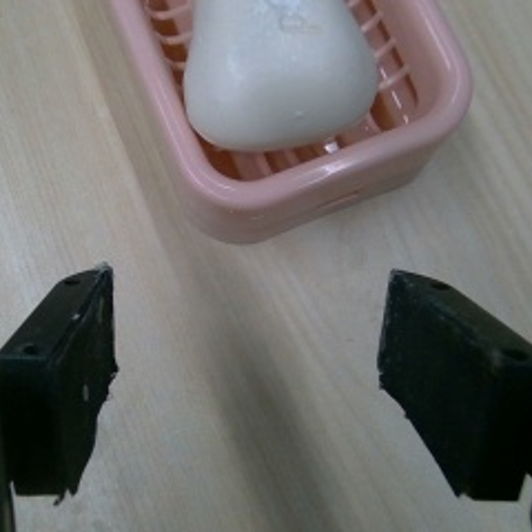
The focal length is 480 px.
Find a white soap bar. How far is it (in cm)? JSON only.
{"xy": [282, 69], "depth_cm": 11.6}
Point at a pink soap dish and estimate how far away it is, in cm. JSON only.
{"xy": [251, 193], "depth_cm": 12.6}
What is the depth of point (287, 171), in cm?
12.6
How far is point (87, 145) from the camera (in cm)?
16.6
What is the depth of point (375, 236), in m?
0.156
